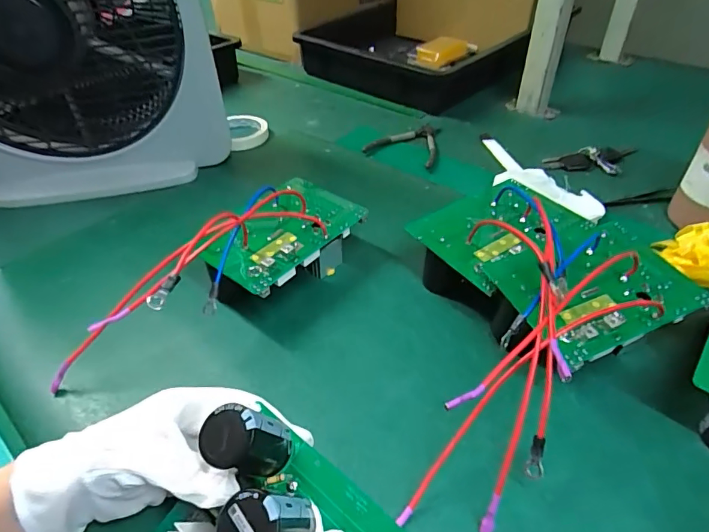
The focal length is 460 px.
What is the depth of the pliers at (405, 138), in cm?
70.5
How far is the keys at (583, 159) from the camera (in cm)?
64.7
